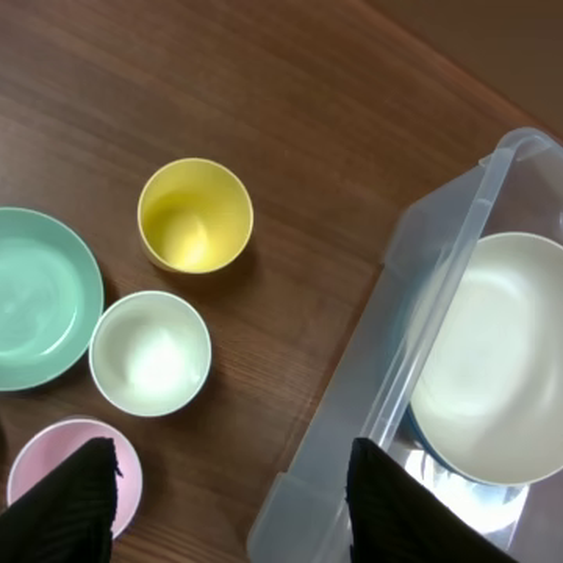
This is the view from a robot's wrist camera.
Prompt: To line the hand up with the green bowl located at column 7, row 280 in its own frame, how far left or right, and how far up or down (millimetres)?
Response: left: 169mm, down: 91mm

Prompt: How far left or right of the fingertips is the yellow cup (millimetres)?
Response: left: 33mm

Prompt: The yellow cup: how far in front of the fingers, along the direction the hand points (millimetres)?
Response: 316mm

